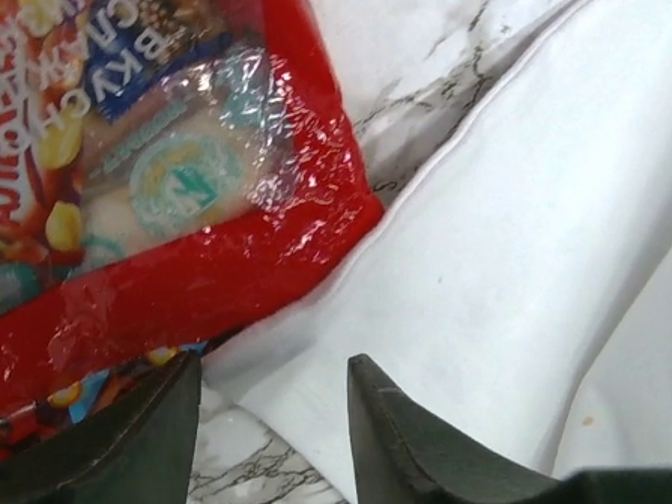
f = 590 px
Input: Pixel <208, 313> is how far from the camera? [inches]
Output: Roughly 5.8 in from the viewpoint.
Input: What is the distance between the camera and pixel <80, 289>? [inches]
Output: Maybe 5.2 in.
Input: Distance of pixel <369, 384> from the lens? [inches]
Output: It's roughly 4.7 in from the lens.
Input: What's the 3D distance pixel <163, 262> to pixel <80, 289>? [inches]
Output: That's roughly 0.8 in.
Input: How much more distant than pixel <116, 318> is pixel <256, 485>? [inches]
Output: That's about 2.2 in.
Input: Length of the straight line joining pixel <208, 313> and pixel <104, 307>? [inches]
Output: approx 1.0 in
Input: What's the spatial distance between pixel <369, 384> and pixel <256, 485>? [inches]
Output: I'd say 3.9 in.
